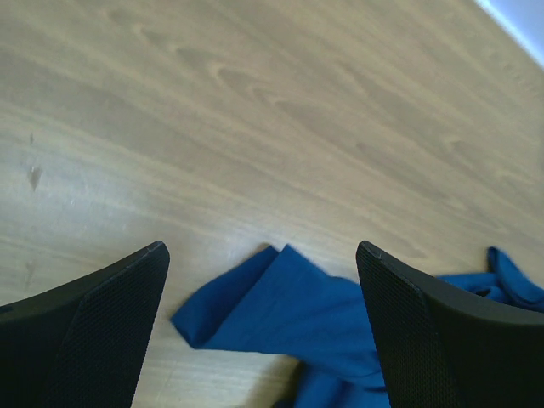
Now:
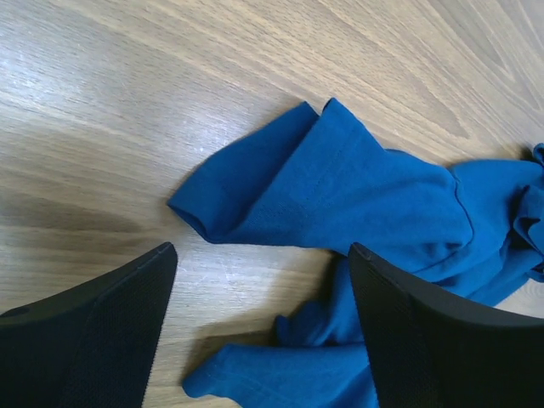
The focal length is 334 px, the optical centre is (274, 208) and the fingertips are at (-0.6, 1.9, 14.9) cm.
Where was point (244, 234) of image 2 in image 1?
[217, 342]
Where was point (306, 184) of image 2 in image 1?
[263, 306]
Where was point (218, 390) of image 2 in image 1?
out of view
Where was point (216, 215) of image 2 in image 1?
[198, 329]
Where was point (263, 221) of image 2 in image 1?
[231, 334]
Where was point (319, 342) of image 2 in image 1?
out of view
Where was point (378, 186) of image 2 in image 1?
[321, 306]
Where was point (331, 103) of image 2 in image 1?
[286, 248]
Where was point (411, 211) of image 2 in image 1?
[353, 325]
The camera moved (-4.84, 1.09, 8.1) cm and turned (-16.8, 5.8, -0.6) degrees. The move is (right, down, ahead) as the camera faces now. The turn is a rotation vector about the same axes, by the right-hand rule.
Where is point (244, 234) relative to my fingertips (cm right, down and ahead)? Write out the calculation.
Same point in image 1: (217, 342)
Lens distortion: small
Corrected for the turn = (217, 342) rotated by (16.8, -5.8, 0.6) degrees = (186, 238)
Shift in x = 186 - 244 = -58 px
Pixels from centre = 186 - 274 = -88 px
Depth = (focal length * move right - pixels from centre * move ahead) / shift = (334 * (-4.84) - (-88) * 8.1) / (-58) = (-1616.56 - (-712.8)) / (-58) = -903.76 / (-58) = 15.6 cm
Right of the camera = (x - centre x) * depth / focal length = (244 - 274) * 15.6 / 334 = -1.4 cm
Down from the camera = (y - centre y) * depth / focal length = (234 - 208) * 15.6 / 334 = 1.2 cm
Offset = (right, down, depth) - fingertips = (-1.4, 1.2, 15.6) - (-0.6, 1.9, 14.9) = (-0.8, -0.7, 0.7) cm
Is that point where the fingertips would close? maybe
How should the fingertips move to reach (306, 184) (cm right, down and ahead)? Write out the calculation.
Same point in image 1: (263, 306)
Lens distortion: small
Corrected for the turn = (263, 306) rotated by (16.8, -5.8, 0.6) degrees = (229, 205)
Shift in x = 229 - 306 = -77 px
Pixels from centre = 229 - 274 = -45 px
Depth = (focal length * move right - pixels from centre * move ahead) / shift = (334 * (-4.84) - (-45) * 8.1) / (-77) = (-1616.56 - (-364.5)) / (-77) = -1252.06 / (-77) = 16.3 cm
Right of the camera = (x - centre x) * depth / focal length = (306 - 274) * 16.3 / 334 = 1.6 cm
Down from the camera = (y - centre y) * depth / focal length = (184 - 208) * 16.3 / 334 = -1.2 cm
Offset = (right, down, depth) - fingertips = (1.6, -1.2, 16.3) - (-0.6, 1.9, 14.9) = (2.2, -3.1, 1.4) cm
Is that point where the fingertips would close? no
